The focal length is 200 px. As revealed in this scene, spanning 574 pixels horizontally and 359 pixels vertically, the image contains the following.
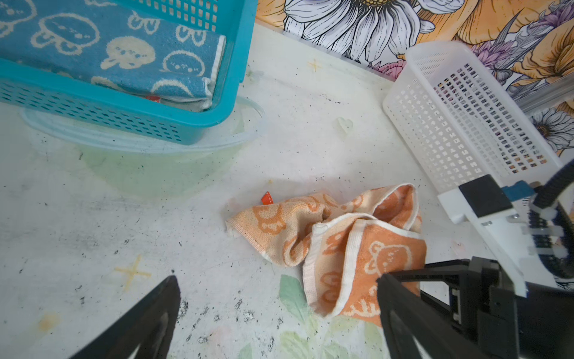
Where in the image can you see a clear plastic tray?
(242, 137)

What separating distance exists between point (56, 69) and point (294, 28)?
41.2 cm

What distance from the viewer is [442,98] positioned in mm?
506

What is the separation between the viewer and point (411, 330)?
75mm

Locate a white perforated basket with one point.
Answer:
[465,124]

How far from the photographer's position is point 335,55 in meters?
0.49

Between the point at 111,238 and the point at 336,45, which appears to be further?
the point at 336,45

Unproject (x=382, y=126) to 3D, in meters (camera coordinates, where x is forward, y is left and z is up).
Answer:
(0.421, -0.214, 0.092)

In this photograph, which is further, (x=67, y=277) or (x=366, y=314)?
(x=366, y=314)

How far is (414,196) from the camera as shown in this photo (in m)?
0.25

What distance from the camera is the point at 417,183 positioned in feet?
1.29

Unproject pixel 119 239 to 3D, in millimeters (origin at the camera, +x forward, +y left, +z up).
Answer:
(206, 164, -63)

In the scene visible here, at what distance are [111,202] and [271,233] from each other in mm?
173

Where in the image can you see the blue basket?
[108,114]

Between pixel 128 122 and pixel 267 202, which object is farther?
pixel 267 202

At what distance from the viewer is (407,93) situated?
0.37m

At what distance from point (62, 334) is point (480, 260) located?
390mm

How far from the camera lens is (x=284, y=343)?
0.22 metres

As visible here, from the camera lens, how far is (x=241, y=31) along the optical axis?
0.22 m

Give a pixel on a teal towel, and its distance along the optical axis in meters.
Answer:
(102,46), 0.236 meters

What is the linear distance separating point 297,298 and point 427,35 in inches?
22.12
